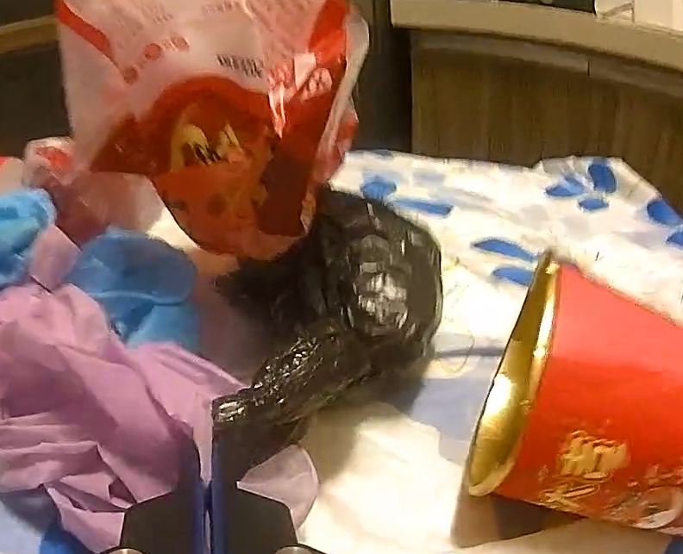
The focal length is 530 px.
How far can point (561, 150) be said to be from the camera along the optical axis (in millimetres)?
810

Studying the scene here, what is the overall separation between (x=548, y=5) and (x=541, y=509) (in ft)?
3.502

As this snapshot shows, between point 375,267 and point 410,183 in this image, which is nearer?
point 375,267

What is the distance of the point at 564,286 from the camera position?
4.86 inches

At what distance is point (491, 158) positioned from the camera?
2.929ft

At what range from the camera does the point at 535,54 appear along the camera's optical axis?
30.21 inches

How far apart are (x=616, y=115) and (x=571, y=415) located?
31.00 inches

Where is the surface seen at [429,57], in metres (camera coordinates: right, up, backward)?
(0.170, 0.382, -0.877)

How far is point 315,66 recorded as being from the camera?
141mm

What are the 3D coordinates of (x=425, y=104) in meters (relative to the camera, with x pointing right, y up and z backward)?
(0.162, 0.307, -0.922)

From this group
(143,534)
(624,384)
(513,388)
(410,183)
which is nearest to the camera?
(143,534)

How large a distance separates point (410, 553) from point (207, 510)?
0.216 ft

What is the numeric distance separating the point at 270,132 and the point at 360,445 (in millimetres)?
97

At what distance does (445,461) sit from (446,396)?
1.11 inches

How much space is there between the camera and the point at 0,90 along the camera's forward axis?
1012 mm

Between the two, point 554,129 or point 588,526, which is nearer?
point 588,526

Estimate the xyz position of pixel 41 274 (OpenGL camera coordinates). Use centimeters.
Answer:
(-9.4, 0.2, -15.1)

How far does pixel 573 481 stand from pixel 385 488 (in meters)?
0.058

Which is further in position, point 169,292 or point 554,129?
point 554,129

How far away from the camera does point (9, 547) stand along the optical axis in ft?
0.371

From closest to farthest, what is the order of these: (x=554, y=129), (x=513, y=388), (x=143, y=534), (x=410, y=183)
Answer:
(x=143, y=534), (x=513, y=388), (x=410, y=183), (x=554, y=129)

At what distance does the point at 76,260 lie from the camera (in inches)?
6.14

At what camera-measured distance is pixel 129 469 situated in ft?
0.373
